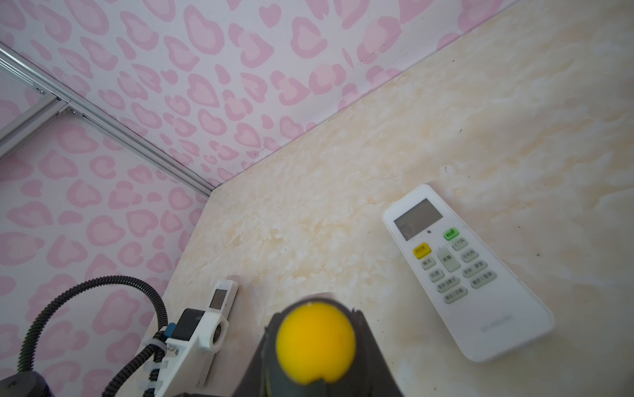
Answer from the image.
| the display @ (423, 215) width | 0.022 m |
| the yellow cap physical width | 0.023 m |
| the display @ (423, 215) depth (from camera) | 0.203 m |
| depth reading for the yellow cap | 0.061 m |
